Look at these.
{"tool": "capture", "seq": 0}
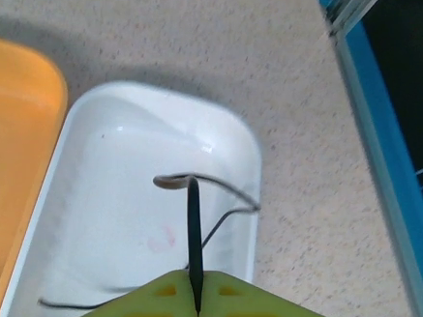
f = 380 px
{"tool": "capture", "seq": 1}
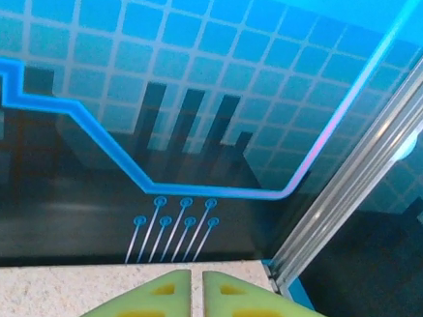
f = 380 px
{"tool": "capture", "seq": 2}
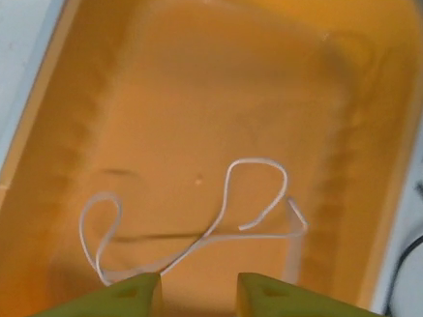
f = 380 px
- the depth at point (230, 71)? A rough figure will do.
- ~23 centimetres
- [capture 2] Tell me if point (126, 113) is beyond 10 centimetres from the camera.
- yes
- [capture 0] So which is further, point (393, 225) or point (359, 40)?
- point (359, 40)
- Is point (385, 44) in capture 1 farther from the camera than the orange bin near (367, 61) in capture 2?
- yes
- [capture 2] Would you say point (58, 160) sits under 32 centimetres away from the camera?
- yes
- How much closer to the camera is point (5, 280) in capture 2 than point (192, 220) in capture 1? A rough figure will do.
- 37 centimetres
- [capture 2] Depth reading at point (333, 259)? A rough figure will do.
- ~19 centimetres
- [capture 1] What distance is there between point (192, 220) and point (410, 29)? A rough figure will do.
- ~36 centimetres
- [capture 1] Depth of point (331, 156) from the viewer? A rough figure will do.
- ~53 centimetres
